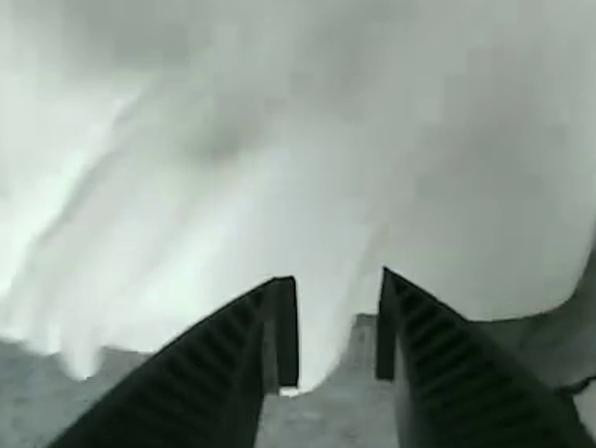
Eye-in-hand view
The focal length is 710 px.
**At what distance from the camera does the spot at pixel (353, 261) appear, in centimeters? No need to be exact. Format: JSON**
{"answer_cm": 18}

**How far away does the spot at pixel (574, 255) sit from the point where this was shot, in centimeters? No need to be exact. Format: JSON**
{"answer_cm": 19}

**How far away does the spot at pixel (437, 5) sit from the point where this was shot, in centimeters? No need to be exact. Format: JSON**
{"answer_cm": 14}

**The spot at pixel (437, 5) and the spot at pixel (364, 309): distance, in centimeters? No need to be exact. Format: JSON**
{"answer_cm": 9}

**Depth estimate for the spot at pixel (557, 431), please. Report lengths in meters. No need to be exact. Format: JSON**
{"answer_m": 0.09}

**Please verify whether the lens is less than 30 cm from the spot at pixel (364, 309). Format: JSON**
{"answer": true}

